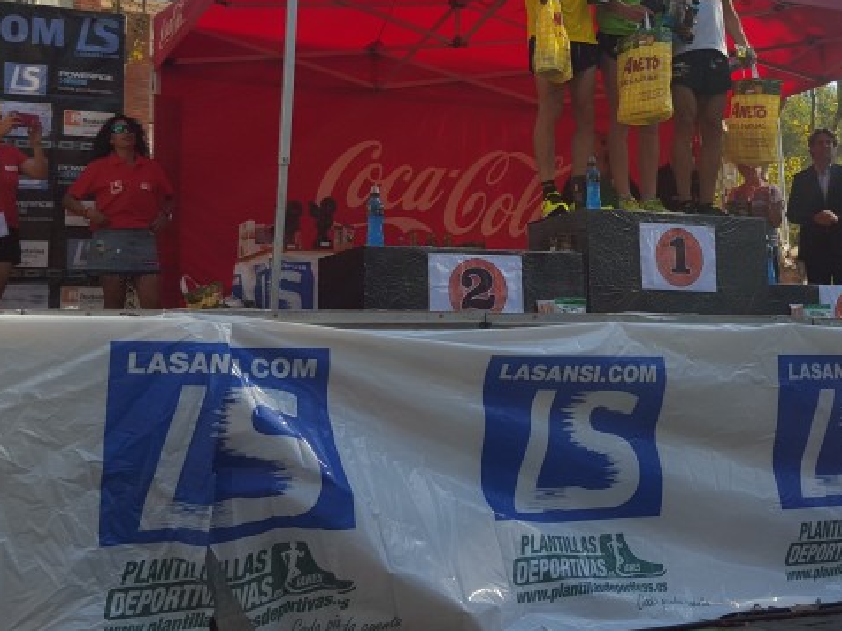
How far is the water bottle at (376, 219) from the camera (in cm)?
548.0
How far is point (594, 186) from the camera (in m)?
5.676
